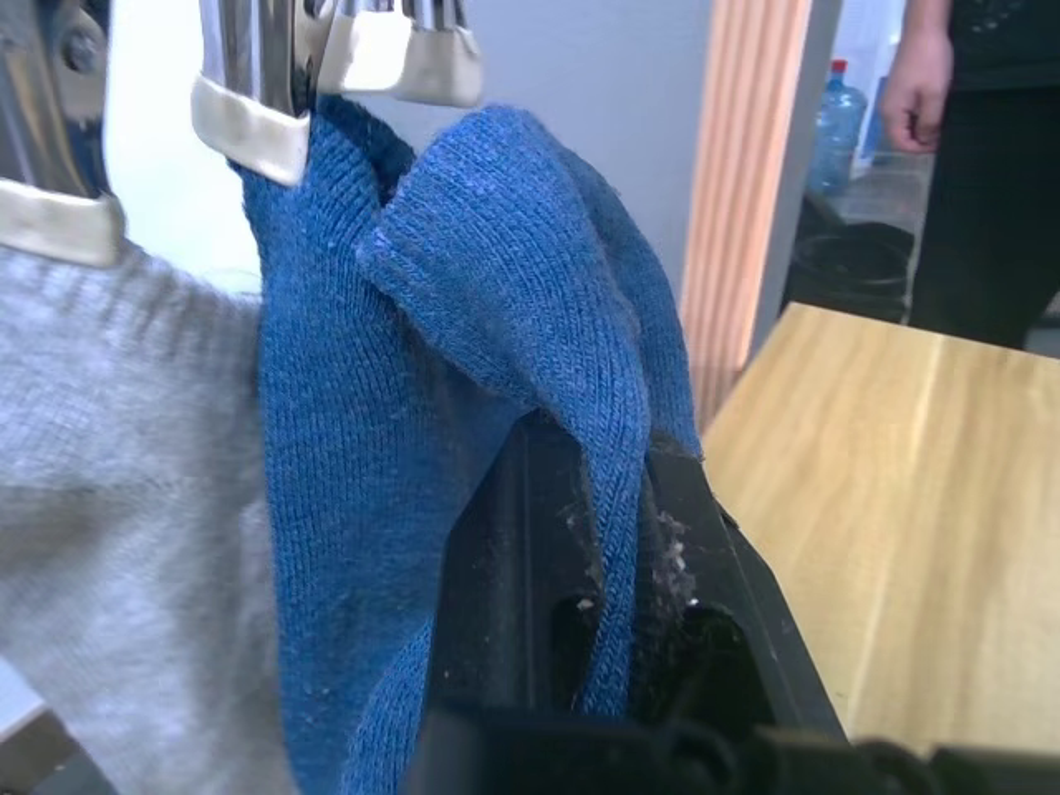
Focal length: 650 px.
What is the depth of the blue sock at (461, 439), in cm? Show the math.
True size: about 6.2 cm
Opposite edges: (267, 454), (692, 422)
Apparent size = sqrt((692 - 267)^2 + (454 - 422)^2) = 426 px
Depth = focal length * true size / apparent size = 650 * 6.2 / 426 = 9.5 cm
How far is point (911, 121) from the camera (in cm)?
75.6
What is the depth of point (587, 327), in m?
0.073
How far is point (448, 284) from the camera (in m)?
0.078
